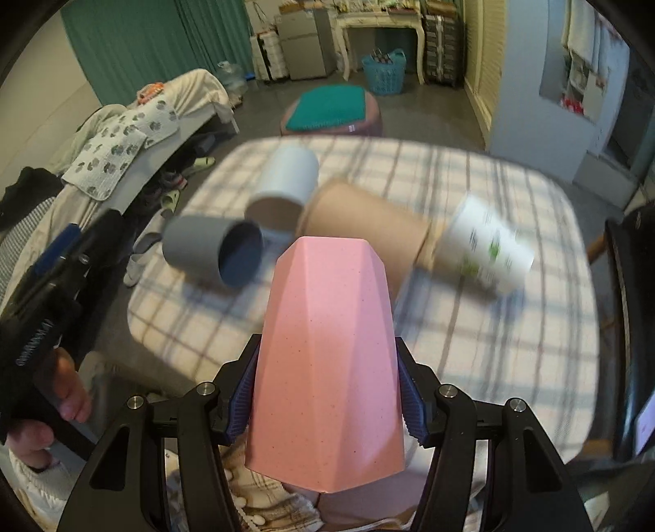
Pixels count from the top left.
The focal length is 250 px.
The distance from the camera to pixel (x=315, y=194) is 0.187 m.
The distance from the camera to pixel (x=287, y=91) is 1.903 m.
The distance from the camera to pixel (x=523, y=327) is 0.181 m.
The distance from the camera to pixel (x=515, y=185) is 0.265 m.
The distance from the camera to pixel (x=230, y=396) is 0.070 m.
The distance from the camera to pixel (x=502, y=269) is 0.169 m.
